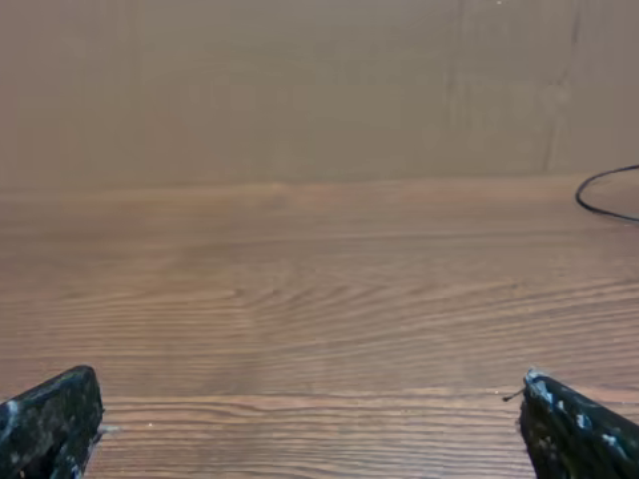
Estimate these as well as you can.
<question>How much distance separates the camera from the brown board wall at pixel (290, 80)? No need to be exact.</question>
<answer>Roughly 56 cm.</answer>
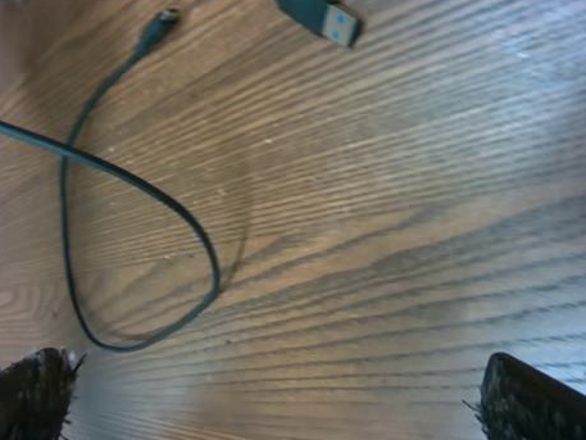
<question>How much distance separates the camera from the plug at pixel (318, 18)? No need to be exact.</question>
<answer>Roughly 17 cm.</answer>
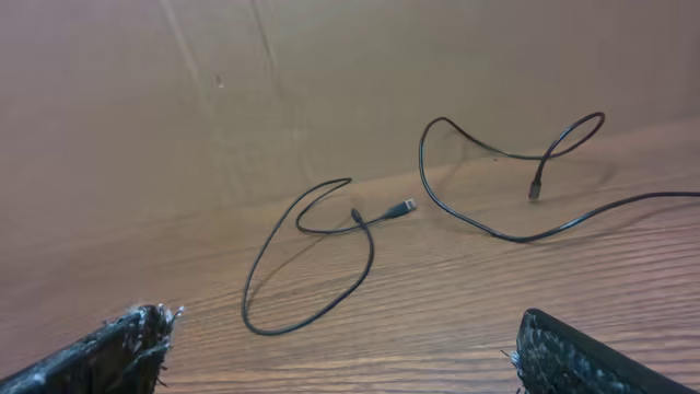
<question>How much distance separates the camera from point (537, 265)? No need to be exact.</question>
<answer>Roughly 35 cm.</answer>
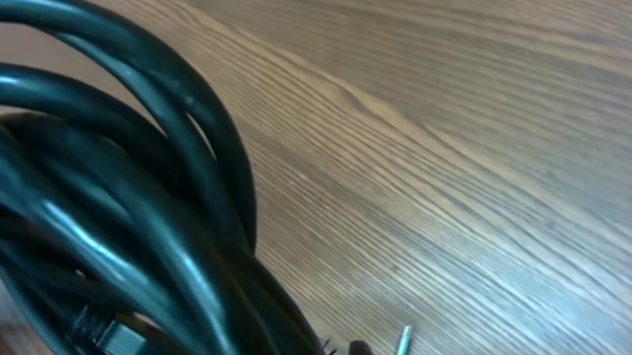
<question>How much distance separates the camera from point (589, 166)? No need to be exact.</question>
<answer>Roughly 30 cm.</answer>
